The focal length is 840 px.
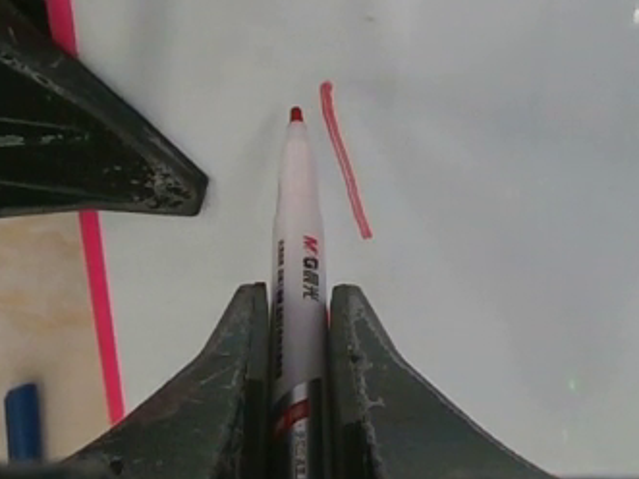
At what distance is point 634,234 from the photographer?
22.6 cm

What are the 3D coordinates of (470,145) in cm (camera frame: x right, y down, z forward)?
(3.8, -2.4, 21.2)

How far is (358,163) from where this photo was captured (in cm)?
21.9

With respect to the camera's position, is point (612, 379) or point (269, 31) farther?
point (612, 379)

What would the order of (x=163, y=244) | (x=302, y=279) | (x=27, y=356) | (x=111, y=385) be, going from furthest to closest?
(x=27, y=356) > (x=111, y=385) > (x=163, y=244) > (x=302, y=279)

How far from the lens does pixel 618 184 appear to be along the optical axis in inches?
8.48

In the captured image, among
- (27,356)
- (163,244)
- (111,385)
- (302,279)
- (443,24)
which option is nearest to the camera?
(302,279)

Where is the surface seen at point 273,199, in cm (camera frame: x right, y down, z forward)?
(-1.3, -1.1, 23.0)

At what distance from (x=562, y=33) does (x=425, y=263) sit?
3.10 inches

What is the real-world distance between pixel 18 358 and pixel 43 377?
0.013 m

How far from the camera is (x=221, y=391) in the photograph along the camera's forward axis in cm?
9.2

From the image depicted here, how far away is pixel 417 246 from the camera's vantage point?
236 millimetres

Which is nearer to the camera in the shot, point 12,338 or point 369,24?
point 369,24

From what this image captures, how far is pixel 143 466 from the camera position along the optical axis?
0.231 ft

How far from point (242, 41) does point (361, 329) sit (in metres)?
0.107

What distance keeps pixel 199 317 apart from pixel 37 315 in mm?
118

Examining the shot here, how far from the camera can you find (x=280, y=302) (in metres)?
0.126

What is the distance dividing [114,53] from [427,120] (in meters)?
0.079

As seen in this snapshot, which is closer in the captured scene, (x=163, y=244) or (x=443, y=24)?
(x=443, y=24)

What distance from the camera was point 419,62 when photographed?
0.648ft

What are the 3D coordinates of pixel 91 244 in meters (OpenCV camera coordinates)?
(-0.067, 0.001, 0.247)

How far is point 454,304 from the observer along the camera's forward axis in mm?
250

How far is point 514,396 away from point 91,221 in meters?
0.145
